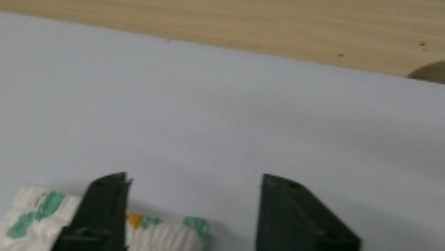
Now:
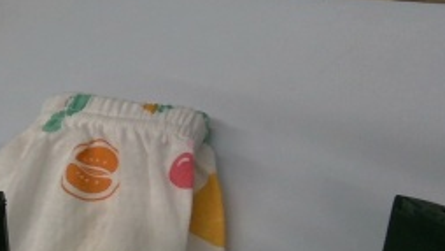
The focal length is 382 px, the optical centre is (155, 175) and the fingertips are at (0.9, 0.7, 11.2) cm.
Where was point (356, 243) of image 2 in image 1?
out of view
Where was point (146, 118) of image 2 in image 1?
[127, 236]
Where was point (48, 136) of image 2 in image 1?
[11, 245]
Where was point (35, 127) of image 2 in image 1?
[3, 227]
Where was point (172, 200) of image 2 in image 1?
out of view
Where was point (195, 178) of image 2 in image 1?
out of view
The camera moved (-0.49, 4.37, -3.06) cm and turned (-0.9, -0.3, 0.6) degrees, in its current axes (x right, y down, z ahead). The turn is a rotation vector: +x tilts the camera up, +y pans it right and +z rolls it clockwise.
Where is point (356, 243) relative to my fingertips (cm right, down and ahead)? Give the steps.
Match in image 1: out of view, so can't triangulate
Depth ≈ 13.6 cm
Right of the camera = (x - centre x) × depth / focal length = (356 - 155) × 13.6 / 382 = 7.2 cm
Down from the camera = (y - centre y) × depth / focal length = (243 - 175) × 13.6 / 382 = 2.4 cm
From the fingertips = (right, down, depth) - fingertips = (7.2, 2.4, 13.6) - (0.9, 0.7, 11.2) = (6.3, 1.7, 2.4) cm
Between the fingers? no
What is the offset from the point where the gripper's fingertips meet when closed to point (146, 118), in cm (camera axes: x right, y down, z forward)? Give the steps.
Match in image 1: (127, 236)
Lens distortion: small
Without the rotation = (127, 236) rotated by (0.9, 0.3, -0.6) degrees = (130, 230)
Parallax in y = 230 - 118 = 112 px
Pixels from centre = 230 - 175 = 55 px
Depth = (focal length × move down - pixels from centre × move ahead) / parallax = (382 × 4.37 - 55 × (-3.06)) / 112 = (1669.34 - (-168.3)) / 112 = 1837.64 / 112 = 16.4 cm
Right of the camera = (x - centre x) × depth / focal length = (146 - 155) × 16.4 / 382 = -0.4 cm
Down from the camera = (y - centre y) × depth / focal length = (118 - 175) × 16.4 / 382 = -2.4 cm
From the fingertips = (right, down, depth) - fingertips = (-0.4, -2.4, 16.4) - (0.9, 0.7, 11.2) = (-1.3, -3.1, 5.2) cm
Between the fingers? no
